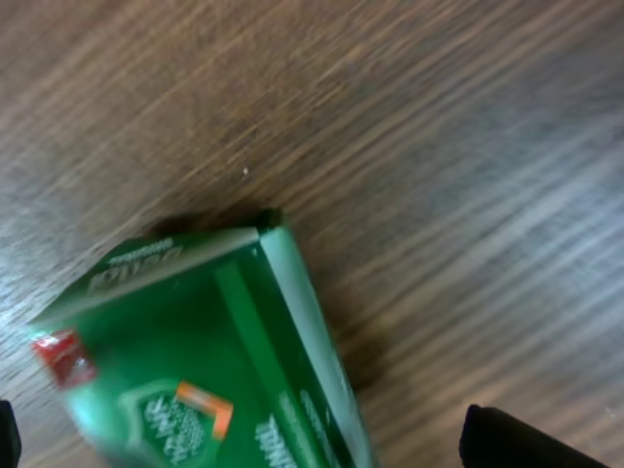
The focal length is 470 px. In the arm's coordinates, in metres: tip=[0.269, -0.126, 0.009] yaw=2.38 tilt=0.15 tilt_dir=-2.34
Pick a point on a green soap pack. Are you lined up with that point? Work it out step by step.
Green soap pack: pixel (185, 349)
Where the gripper would land: (250, 426)
Error right in the image: about -0.012 m
Error up in the image: about 0.019 m
Image right, in the arm's axes = (cos(yaw), sin(yaw)) = (cos(2.38), sin(2.38)) = (-0.724, 0.690)
Image up, in the arm's axes = (-sin(yaw), cos(yaw)) = (-0.690, -0.724)
Move = error right * image right + error up * image up = -0.012 * (-0.724, 0.690) + 0.019 * (-0.690, -0.724) = (-0.004, -0.022) m
New position = tip + move = (0.269, -0.126) + (-0.004, -0.022) = (0.265, -0.148) m
Distance to move = sqrt((-0.004)^2 + (-0.022)^2) = 0.022 m
Lined up (within 0.02 m)? 0.022 >= 0.02, so no
